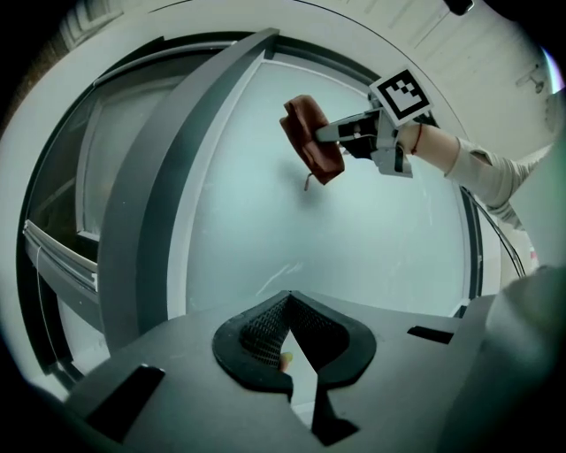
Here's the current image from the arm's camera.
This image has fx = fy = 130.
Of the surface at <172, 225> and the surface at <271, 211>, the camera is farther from the surface at <271, 211>.
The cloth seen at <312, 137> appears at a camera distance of 0.212 m.
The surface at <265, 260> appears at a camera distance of 0.232 m.
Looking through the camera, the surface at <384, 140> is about 0.139 m away.
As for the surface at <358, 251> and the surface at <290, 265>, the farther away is the surface at <358, 251>.
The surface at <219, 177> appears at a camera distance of 0.241 m.
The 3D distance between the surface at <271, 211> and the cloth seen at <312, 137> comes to 0.155 m.
